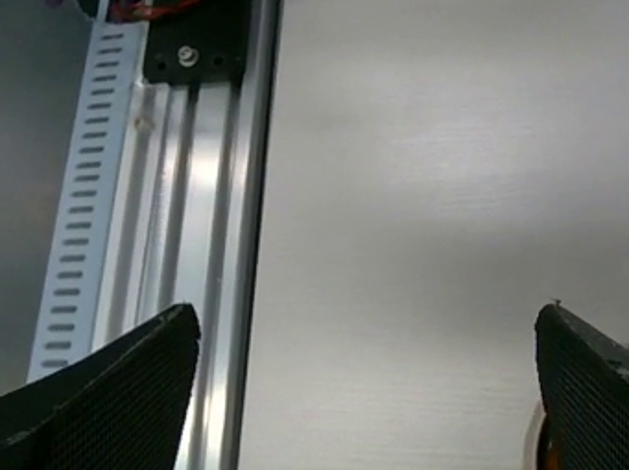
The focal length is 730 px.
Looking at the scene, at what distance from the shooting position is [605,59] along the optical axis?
0.414 metres

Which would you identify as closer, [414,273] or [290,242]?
[414,273]

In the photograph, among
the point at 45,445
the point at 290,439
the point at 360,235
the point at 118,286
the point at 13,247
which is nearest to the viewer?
the point at 45,445

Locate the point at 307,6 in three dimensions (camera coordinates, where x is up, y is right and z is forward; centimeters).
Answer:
(15.5, -0.4, 48.9)

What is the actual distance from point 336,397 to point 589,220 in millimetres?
169

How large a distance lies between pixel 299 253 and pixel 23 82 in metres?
0.255

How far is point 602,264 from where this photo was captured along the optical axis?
0.375 metres

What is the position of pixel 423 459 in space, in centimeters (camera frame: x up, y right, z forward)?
(-11.6, 5.6, 36.9)

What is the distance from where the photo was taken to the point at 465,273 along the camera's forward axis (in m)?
0.395

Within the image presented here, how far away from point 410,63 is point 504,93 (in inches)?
2.50

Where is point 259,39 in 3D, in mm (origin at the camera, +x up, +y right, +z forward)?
(131, -36, 487)

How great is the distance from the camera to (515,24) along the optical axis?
440 mm

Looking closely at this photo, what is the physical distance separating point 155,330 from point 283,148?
0.327m

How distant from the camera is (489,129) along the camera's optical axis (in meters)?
0.420

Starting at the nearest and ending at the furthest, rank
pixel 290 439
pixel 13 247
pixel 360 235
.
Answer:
pixel 290 439 < pixel 360 235 < pixel 13 247

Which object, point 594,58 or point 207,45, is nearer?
point 594,58

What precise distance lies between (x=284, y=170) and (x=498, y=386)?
0.600ft

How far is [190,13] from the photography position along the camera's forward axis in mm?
498

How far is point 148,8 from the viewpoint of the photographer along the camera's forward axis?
50.8 cm

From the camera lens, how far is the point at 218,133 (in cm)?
47.3

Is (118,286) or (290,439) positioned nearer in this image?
(290,439)

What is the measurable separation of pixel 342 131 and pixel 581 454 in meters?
0.355

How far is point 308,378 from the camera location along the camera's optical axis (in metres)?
0.402
